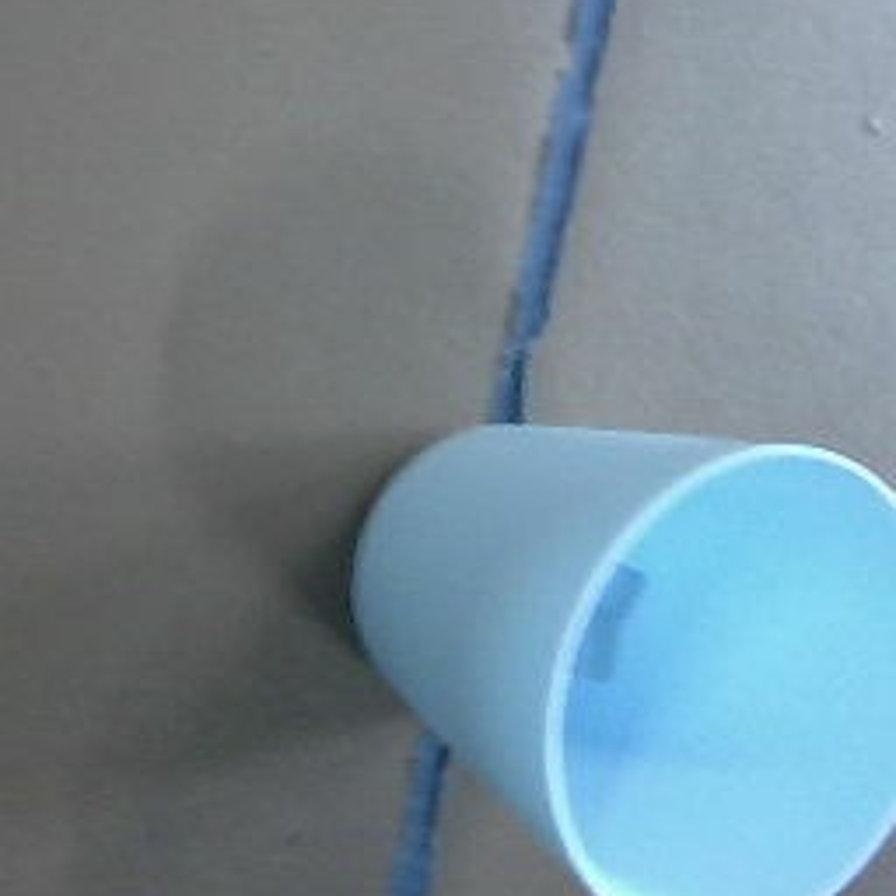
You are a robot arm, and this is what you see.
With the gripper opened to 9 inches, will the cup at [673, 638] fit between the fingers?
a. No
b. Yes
b
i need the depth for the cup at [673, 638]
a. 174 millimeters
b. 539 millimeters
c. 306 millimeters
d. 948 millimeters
c
